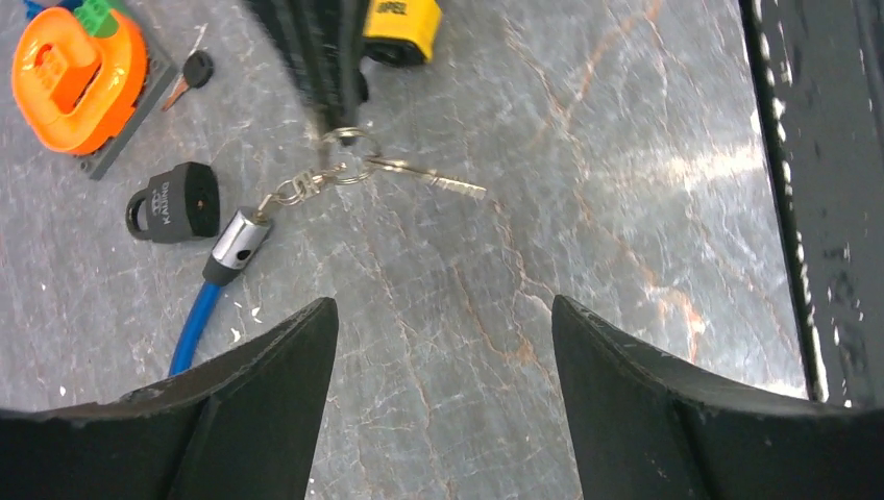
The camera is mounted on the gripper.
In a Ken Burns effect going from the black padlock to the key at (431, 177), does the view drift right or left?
right
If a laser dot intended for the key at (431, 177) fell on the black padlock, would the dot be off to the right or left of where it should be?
left
